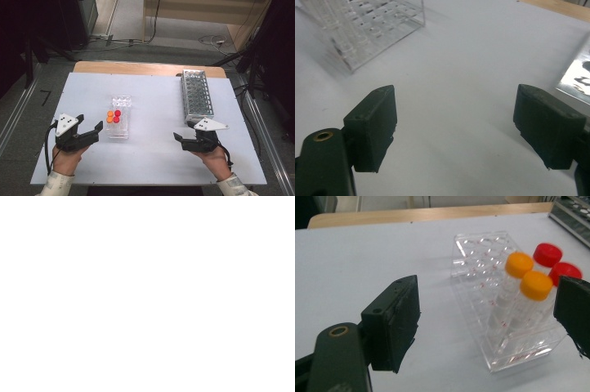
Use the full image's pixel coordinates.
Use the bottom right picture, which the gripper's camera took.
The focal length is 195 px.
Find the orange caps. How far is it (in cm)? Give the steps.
Position in the image: (527, 275)
Edges: (522, 278), (549, 293)
Span in pixels = √((549 - 522)² + (293 - 278)²) = 31 px
Physical span ≈ 2.1 cm
Distance from the camera = focal length × physical span / span in pixels = 195 × 2.1 / 31 = 13.2 cm
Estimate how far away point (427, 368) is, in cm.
20.2
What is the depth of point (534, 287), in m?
0.135
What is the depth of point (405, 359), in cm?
20.5
